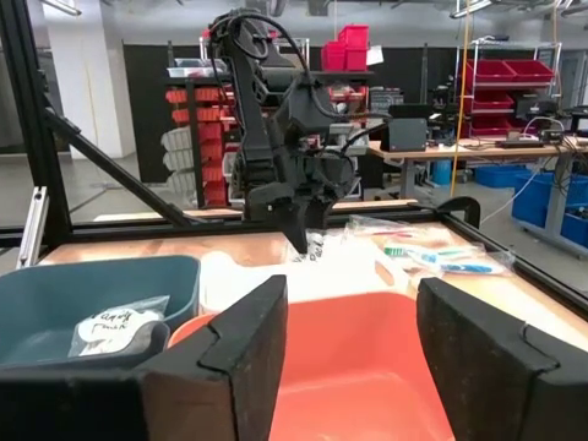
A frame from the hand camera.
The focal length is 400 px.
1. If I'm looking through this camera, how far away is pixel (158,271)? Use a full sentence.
The camera is separated from pixel (158,271) by 43.9 cm.
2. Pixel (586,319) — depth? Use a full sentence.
Along the camera's viewing axis, pixel (586,319) is 43.3 cm out.
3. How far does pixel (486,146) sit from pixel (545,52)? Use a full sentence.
distance from pixel (545,52) to pixel (486,146) is roughly 300.3 cm
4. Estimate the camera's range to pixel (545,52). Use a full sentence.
Relative to the camera, pixel (545,52) sits at a depth of 443.9 cm.
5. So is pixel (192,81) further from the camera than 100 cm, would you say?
yep
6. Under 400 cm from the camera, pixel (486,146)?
yep
